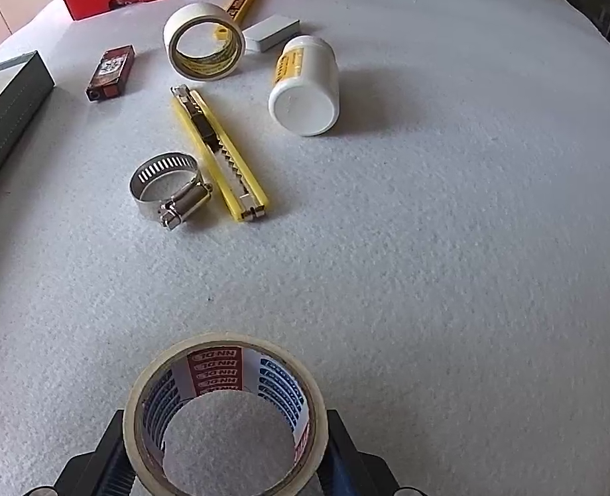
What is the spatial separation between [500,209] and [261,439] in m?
0.151

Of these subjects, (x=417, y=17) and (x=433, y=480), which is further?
(x=417, y=17)

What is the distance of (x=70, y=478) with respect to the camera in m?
0.068

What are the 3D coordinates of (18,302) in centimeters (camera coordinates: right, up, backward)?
(-12.9, -2.1, -15.2)

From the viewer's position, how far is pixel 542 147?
0.217 meters

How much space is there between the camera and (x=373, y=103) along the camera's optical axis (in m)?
0.229

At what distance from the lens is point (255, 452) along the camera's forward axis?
12.1cm

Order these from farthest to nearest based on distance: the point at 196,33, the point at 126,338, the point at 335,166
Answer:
the point at 196,33 > the point at 335,166 > the point at 126,338

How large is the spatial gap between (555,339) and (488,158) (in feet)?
0.337

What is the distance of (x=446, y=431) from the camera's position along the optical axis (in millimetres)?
126

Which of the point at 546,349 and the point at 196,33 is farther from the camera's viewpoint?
the point at 196,33

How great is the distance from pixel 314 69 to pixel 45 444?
0.204 metres

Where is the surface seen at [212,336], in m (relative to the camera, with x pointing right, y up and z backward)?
(-0.025, -0.024, -0.106)

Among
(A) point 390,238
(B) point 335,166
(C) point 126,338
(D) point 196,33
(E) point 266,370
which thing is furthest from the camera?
(D) point 196,33

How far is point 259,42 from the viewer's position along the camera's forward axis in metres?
0.259

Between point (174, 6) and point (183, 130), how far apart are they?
0.223 metres

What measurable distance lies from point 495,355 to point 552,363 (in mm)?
29

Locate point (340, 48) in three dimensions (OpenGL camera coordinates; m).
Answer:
(0.031, 0.143, -0.270)

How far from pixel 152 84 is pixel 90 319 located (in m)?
0.174

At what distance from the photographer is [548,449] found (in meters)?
0.121

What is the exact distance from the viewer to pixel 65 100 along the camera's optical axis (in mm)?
249

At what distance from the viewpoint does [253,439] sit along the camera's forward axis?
123mm

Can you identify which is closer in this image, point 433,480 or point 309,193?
point 433,480
